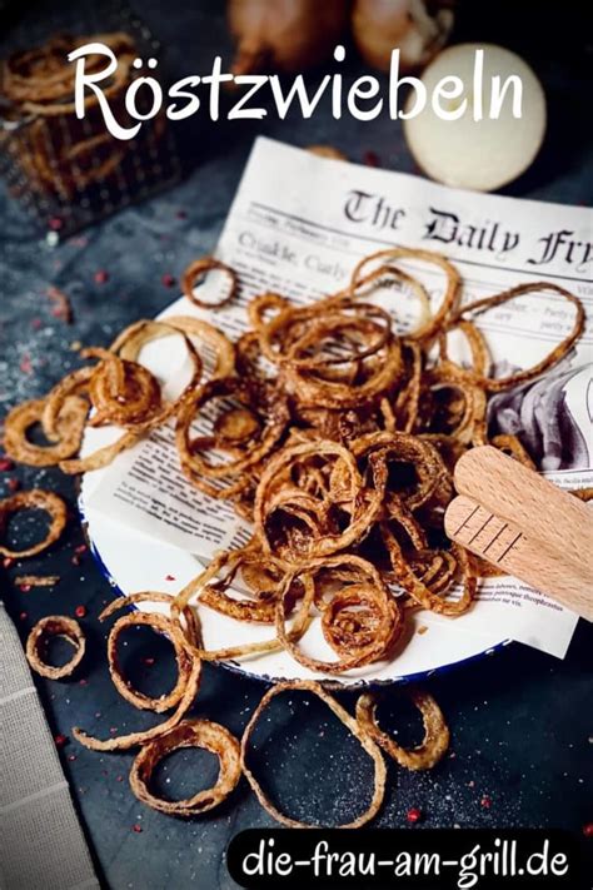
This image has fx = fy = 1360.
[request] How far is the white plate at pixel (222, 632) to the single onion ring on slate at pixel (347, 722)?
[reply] About 6.7 centimetres.
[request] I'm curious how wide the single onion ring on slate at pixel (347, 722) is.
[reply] 5.5 centimetres wide.
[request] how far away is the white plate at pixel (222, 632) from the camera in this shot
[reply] Somewhere near 58.3 centimetres.
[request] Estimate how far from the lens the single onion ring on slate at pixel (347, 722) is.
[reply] About 58.9 centimetres from the camera.
